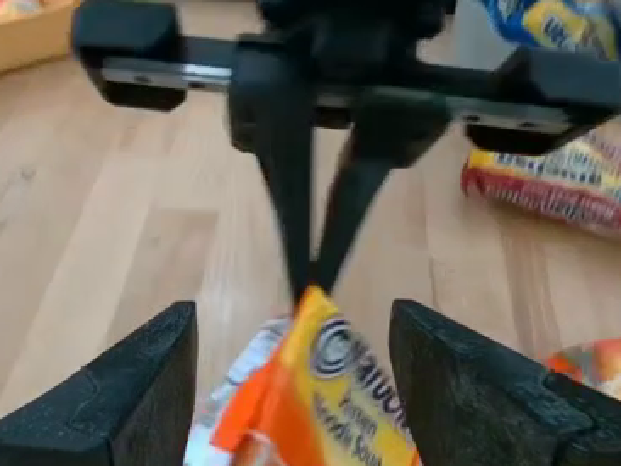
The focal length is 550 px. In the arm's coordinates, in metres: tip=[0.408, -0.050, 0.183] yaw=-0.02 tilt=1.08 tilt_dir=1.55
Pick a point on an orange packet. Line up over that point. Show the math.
Orange packet: at (304, 461)
Spot straight below the gripper: (280, 465)
Offset right in the image ~ 0.008 m
Offset up in the image ~ 0.005 m
Image right, in the arm's axes = (cos(yaw), sin(yaw)) = (cos(-0.02), sin(-0.02)) = (1.000, -0.020)
Image up, in the arm's axes = (-sin(yaw), cos(yaw)) = (0.020, 1.000)
Move = offset right * image right + offset up * image up = 0.008 * (1.000, -0.020) + 0.005 * (0.020, 1.000) = (0.008, 0.005) m
Target = tip + move = (0.408, -0.050) + (0.008, 0.005) = (0.416, -0.045) m
Distance to move = sqrt(0.008**2 + 0.005**2) = 0.009 m
Lined up to begin with (within 0.02 m)? 0.009 < 0.02, so yes
